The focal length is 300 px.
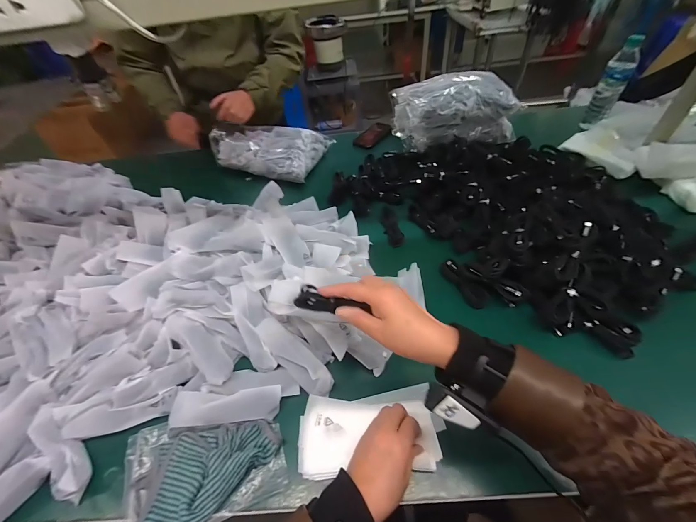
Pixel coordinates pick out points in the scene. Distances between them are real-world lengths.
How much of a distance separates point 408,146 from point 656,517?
834 millimetres

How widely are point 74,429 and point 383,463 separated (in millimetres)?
450

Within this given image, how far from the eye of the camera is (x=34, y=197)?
706 mm

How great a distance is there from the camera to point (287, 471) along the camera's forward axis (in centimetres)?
40.0

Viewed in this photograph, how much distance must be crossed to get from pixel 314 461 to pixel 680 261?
0.692 m

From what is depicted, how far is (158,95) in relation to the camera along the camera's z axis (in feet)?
2.938

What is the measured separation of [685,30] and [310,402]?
9.215ft

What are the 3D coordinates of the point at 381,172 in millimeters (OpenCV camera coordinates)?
(93, -246, 827)

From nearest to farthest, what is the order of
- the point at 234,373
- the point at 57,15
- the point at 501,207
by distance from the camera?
the point at 57,15 → the point at 234,373 → the point at 501,207

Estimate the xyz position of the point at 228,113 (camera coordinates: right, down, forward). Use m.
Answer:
(-0.322, -0.398, 0.798)

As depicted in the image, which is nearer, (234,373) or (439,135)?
(234,373)

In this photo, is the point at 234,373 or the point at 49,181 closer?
the point at 234,373

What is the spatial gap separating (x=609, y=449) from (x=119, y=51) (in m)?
1.335

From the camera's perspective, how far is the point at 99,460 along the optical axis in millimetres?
437

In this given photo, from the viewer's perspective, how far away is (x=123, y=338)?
49.4 centimetres

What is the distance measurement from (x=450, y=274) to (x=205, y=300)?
1.491 ft

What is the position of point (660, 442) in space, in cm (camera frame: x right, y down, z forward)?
(25.0, 14.5, 23.6)

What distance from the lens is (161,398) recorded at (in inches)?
18.02

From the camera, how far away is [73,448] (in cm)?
42.6

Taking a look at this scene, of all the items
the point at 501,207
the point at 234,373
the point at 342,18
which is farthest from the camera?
the point at 342,18

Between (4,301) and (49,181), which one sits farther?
(49,181)

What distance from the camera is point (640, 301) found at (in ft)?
1.538

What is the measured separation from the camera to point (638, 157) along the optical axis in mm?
687
